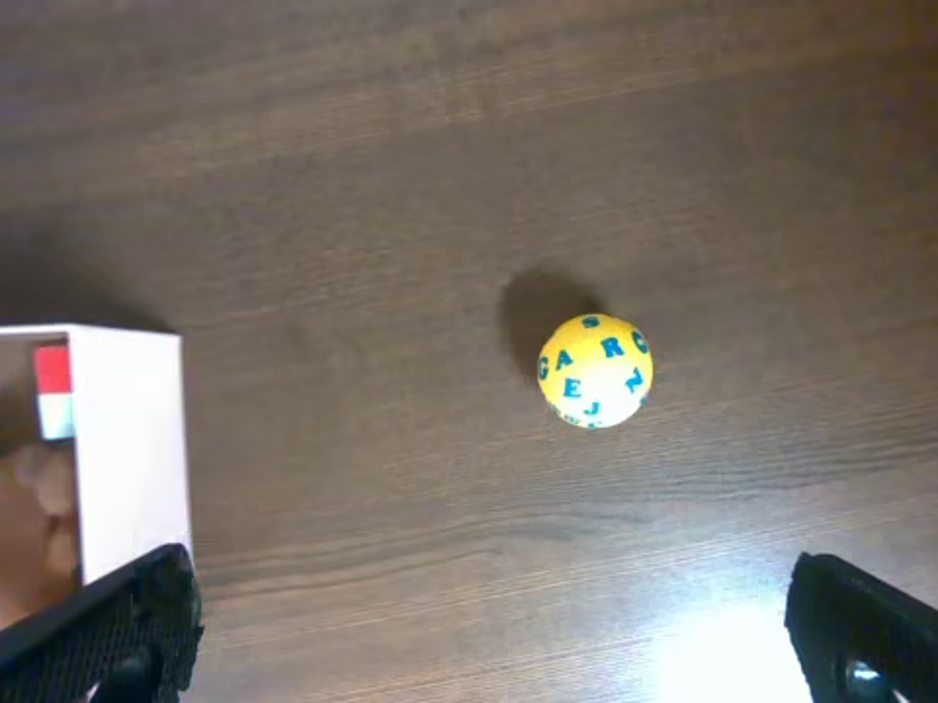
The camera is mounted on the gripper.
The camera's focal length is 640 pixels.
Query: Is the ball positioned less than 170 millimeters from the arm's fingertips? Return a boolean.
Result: false
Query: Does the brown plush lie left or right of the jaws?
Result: left
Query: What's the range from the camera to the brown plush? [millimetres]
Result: 322
